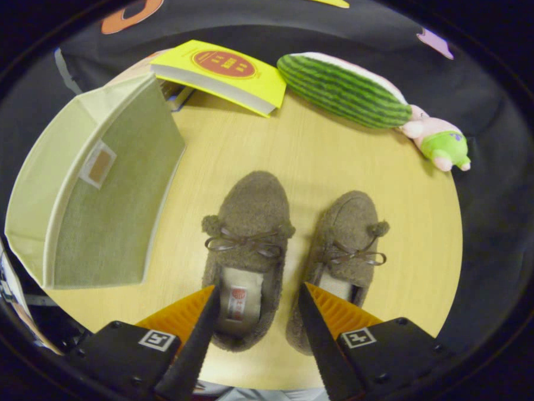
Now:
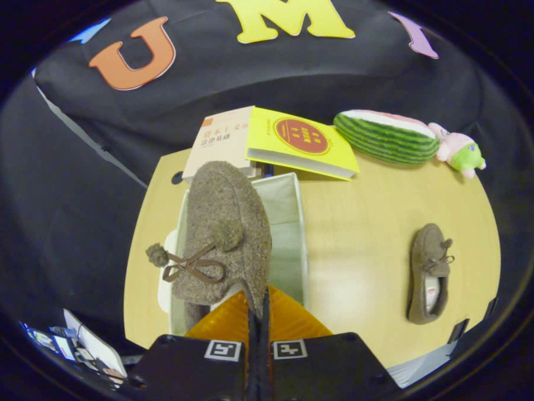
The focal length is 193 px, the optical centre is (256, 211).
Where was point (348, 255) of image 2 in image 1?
[213, 198]
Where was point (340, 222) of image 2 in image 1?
[224, 157]
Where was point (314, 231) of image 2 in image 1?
[186, 161]
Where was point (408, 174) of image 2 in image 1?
[353, 134]
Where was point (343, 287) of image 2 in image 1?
[189, 239]
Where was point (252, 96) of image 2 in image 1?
[209, 37]
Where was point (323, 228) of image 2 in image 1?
[199, 160]
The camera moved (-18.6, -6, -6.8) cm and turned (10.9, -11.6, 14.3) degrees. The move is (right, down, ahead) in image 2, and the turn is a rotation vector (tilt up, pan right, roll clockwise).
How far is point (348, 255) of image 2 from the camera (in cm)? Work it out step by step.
Match in image 1: (213, 198)
Lens distortion: too large to triangulate
Depth ≈ 34.2 cm
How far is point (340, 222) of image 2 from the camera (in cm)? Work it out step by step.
Match in image 1: (224, 157)
Lens distortion: too large to triangulate
Depth ≈ 38.4 cm
